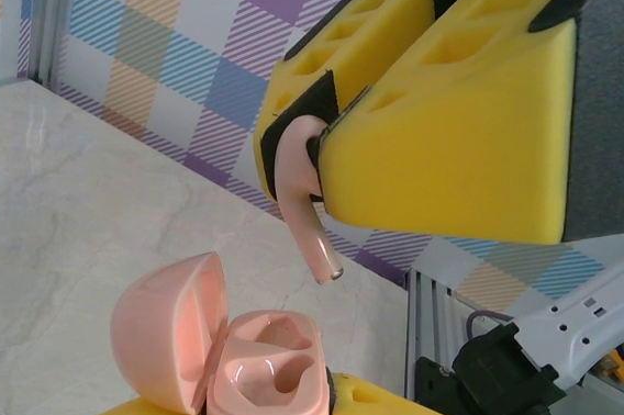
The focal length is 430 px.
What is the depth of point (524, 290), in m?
0.71
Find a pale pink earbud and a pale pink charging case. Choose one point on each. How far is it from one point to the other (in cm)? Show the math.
Pale pink earbud: pixel (296, 172), depth ≈ 8.1 cm
Pale pink charging case: pixel (258, 369), depth ≈ 7.7 cm
Gap across the image ≈ 3.6 cm
Depth gap = 8.1 - 7.7 = 0.4 cm
Straight-line distance = √(gap across the image² + depth gap²) = √(3.6² + 0.4²) = 3.6 cm
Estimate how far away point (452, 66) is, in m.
0.07
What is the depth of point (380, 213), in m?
0.07
